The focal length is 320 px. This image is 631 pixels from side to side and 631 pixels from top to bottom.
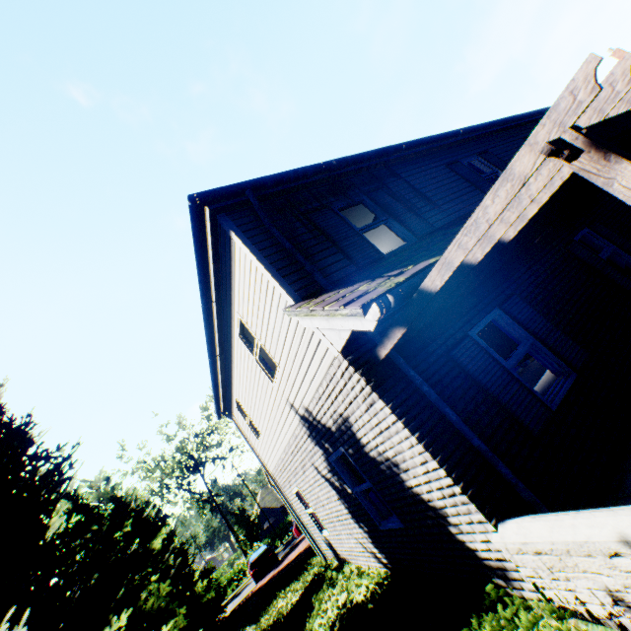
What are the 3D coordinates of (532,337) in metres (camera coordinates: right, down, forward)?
(3.71, 0.38, 5.39)

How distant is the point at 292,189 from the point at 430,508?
5.88 metres

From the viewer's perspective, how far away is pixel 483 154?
949 centimetres

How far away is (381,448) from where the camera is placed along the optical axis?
4684 mm

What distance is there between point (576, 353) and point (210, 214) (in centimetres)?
667

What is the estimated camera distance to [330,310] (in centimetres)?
377

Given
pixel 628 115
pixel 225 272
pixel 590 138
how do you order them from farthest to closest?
pixel 225 272, pixel 628 115, pixel 590 138

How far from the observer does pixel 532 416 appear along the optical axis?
444cm

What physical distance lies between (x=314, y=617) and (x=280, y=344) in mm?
6891

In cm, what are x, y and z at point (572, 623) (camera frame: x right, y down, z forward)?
(250, 300, 308)

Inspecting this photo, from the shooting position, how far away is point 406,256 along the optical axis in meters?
5.03

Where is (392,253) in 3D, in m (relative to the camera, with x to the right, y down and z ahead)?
(1.44, -1.14, 5.85)

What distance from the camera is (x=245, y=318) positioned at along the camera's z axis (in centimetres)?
677

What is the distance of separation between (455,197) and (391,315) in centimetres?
559

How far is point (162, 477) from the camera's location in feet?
139

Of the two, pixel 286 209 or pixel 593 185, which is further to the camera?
pixel 593 185

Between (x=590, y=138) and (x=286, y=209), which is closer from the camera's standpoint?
(x=590, y=138)

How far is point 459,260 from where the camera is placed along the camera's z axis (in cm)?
276

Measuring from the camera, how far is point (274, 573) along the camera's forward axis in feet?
52.1

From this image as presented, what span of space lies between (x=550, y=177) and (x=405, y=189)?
5.04 m

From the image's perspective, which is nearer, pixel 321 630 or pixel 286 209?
pixel 286 209

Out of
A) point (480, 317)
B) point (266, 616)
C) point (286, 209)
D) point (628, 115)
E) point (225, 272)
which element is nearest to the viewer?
point (628, 115)

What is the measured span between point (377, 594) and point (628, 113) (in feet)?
25.9
